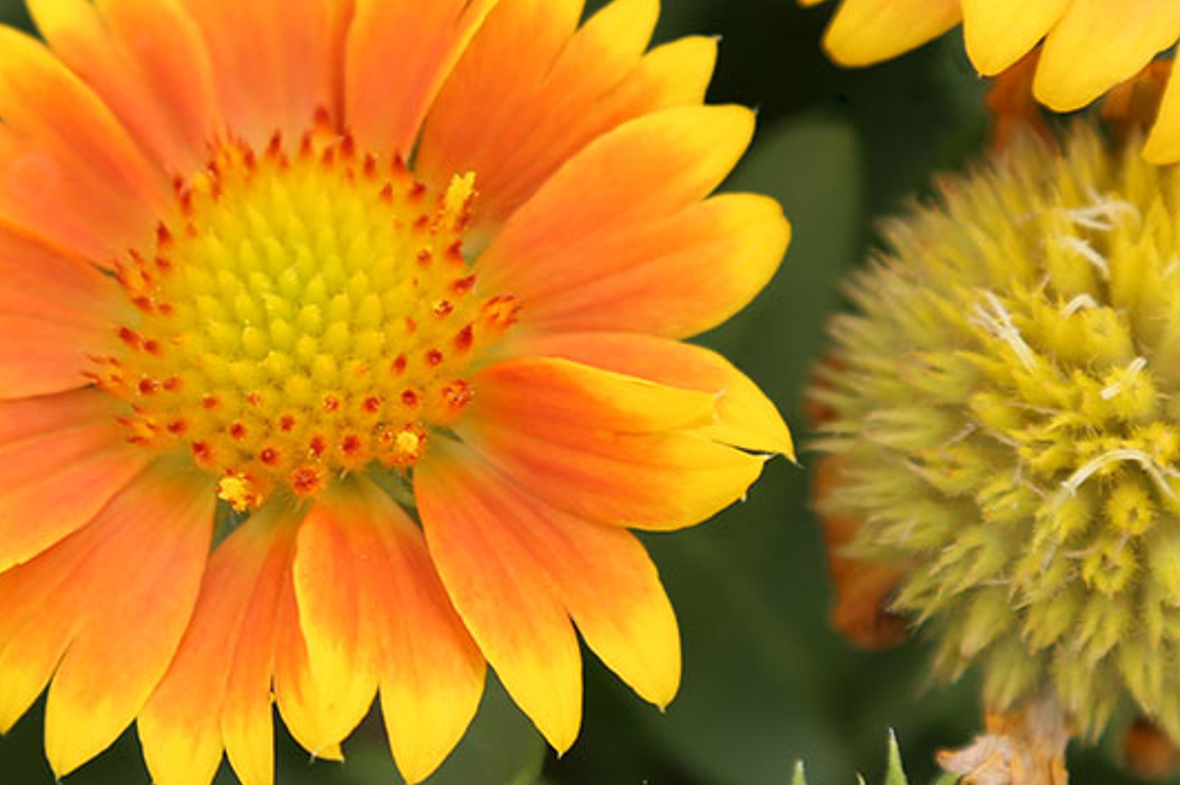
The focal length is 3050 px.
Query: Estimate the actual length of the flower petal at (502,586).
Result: Approximately 2.4 cm
